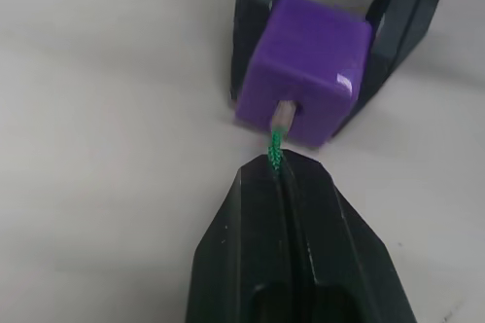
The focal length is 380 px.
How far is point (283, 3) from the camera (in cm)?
11.4
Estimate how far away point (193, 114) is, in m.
0.12
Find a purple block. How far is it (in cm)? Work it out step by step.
Location: (309, 58)
Opposite edges: (255, 52), (359, 91)
Apparent size = √((359 − 255)² + (91 − 52)²) = 111 px
True size ≈ 3.0 cm
Distance = focal length × true size ÷ apparent size = 380 × 3.0 ÷ 111 = 10.3 cm
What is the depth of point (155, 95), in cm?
12.2
